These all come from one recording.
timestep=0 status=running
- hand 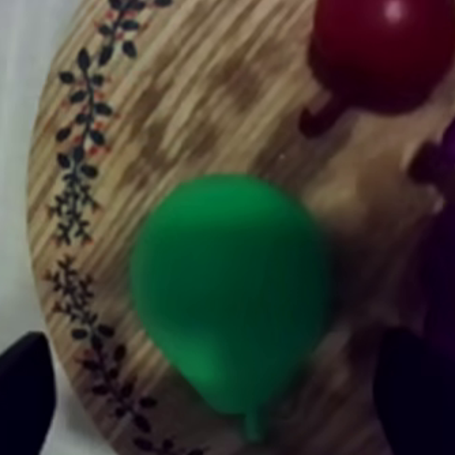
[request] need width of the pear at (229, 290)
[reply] roughly 6.8 centimeters
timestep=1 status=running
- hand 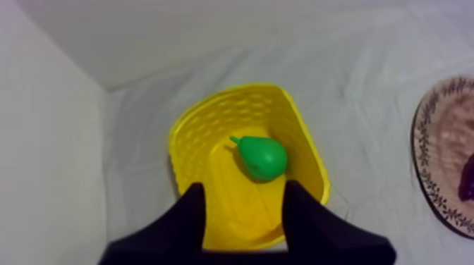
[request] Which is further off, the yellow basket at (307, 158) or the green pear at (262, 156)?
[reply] the green pear
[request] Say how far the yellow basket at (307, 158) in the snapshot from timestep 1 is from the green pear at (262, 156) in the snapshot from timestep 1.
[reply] roughly 8.2 centimeters
